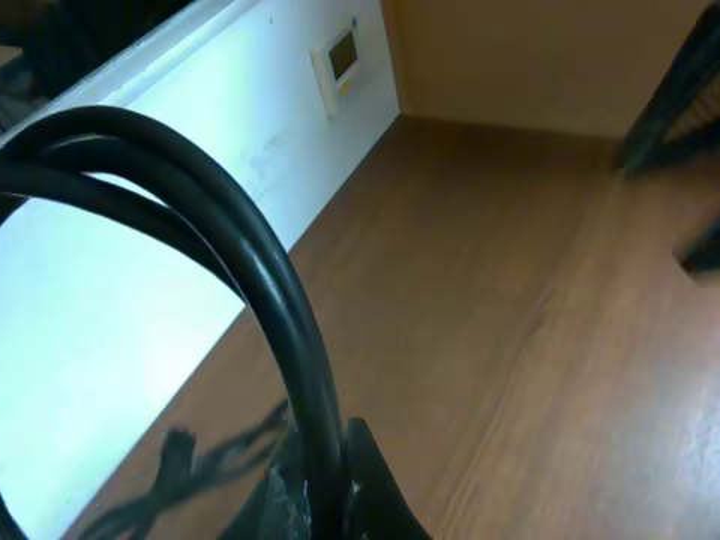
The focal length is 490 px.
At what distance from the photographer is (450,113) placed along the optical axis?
1018 mm

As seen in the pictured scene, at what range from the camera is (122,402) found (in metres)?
0.62

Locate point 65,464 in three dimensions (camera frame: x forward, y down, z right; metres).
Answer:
(0.572, 0.237, -0.360)

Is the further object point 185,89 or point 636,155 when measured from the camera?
point 185,89

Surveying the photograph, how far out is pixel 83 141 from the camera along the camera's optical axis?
8.6 cm

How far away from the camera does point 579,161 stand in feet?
2.84

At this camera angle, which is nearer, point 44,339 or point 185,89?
point 44,339

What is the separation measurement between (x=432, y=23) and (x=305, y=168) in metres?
0.36

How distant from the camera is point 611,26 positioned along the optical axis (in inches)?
30.27

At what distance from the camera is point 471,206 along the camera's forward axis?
0.84m

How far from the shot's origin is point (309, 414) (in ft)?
0.26

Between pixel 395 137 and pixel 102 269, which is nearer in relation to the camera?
pixel 102 269

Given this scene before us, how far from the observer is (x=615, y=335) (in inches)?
24.83

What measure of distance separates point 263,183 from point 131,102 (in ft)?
0.82

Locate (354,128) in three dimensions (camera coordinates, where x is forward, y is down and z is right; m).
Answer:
(0.942, -0.274, -0.011)

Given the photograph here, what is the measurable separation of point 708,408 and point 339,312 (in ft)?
1.53

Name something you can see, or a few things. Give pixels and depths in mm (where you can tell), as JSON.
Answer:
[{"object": "cables", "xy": [201, 195]}, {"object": "white wall", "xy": [111, 300], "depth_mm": 571}]

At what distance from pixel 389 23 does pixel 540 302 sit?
0.60 metres
